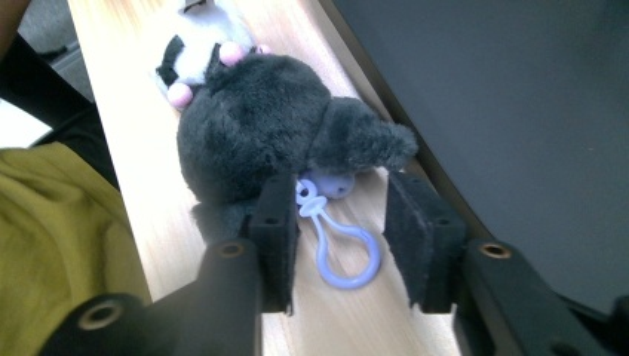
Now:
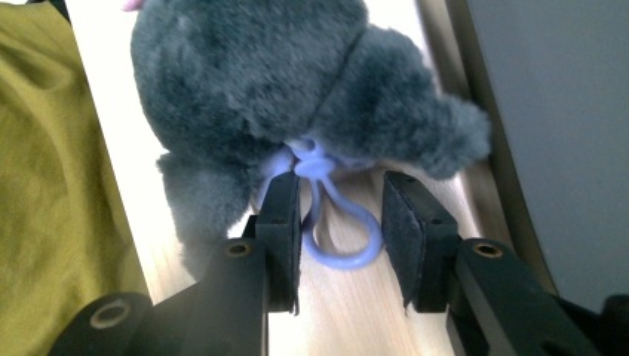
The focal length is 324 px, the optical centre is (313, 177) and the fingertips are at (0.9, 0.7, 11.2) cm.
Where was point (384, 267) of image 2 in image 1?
[385, 283]
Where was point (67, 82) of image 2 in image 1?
[77, 197]
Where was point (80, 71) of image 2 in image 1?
[86, 190]
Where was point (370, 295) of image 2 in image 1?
[373, 308]
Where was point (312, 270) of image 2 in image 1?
[321, 291]
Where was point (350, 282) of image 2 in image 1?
[356, 299]
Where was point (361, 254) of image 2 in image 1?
[363, 273]
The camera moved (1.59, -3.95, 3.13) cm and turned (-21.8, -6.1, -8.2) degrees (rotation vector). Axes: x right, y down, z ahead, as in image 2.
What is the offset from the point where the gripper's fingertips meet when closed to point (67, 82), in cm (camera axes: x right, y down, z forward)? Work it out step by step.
Same point in image 1: (77, 197)
Lens distortion: small
Corrected for the turn = (77, 197) rotated by (21.8, 6.1, 8.2) degrees = (121, 41)
Disparity in x = 121 - 67 = 54 px
Pixels from centre = 121 - 313 = -192 px
Depth = (focal length * move right - pixels from centre * move ahead) / disparity = (324 * 1.59 - (-192) * 3.13) / 54 = (515.16 - (-600.96)) / 54 = 1116.12 / 54 = 20.7 cm
Right of the camera ~ -16.0 cm
Down from the camera ~ -6.2 cm
Offset = (right, down, depth) - fingertips = (-16.0, -6.2, 20.7) - (0.9, 0.7, 11.2) = (-16.9, -6.9, 9.5) cm
Between the fingers? no
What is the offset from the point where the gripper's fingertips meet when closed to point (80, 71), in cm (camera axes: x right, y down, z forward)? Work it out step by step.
Same point in image 1: (86, 190)
Lens distortion: small
Corrected for the turn = (86, 190) rotated by (21.8, 6.1, 8.2) degrees = (129, 34)
Disparity in x = 129 - 80 = 49 px
Pixels from centre = 129 - 313 = -184 px
Depth = (focal length * move right - pixels from centre * move ahead) / disparity = (324 * 1.59 - (-184) * 3.13) / 49 = (515.16 - (-575.92)) / 49 = 1091.08 / 49 = 22.3 cm
Right of the camera ~ -16.3 cm
Down from the camera ~ -7.3 cm
Offset = (right, down, depth) - fingertips = (-16.3, -7.3, 22.3) - (0.9, 0.7, 11.2) = (-17.2, -8.0, 11.1) cm
Between the fingers? no
